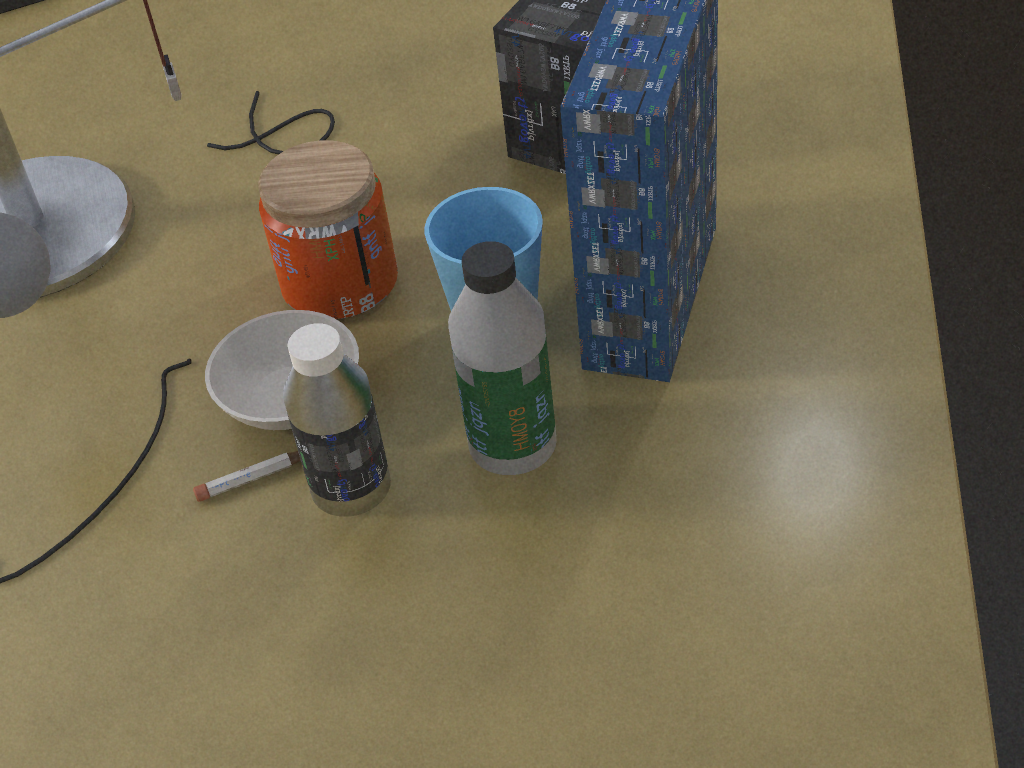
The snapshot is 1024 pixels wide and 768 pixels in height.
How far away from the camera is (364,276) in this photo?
1.056 m

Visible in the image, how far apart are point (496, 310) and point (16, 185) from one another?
445 mm

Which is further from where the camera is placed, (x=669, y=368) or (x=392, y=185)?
(x=392, y=185)

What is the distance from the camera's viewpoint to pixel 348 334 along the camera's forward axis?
102.2cm

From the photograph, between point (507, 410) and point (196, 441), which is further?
point (196, 441)

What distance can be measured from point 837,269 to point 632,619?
32.3cm

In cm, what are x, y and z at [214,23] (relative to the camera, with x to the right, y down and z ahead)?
(-26.1, -31.6, 135.5)

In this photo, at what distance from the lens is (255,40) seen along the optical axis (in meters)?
1.330

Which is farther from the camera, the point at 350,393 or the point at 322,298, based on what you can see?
the point at 322,298

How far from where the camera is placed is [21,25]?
4.529 feet

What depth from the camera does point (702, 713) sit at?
84.1cm

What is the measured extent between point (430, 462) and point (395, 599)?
106mm

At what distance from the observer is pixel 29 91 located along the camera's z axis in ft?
4.292

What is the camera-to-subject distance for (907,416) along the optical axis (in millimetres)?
973

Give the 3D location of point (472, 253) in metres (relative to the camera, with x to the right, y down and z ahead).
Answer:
(-0.022, -0.074, 0.880)

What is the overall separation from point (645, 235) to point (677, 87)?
0.300 feet

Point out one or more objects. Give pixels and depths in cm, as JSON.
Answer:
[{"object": "pencil", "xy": [245, 475], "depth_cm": 97.8}]

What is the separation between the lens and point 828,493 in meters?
0.937
